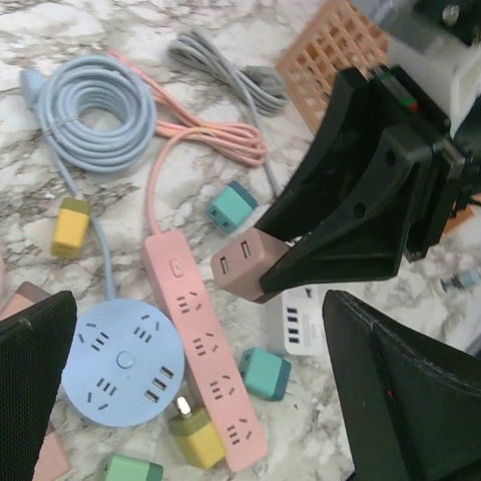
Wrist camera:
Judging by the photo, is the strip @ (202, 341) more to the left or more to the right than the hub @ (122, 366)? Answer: Right
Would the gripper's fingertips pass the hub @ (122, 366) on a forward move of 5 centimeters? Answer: No
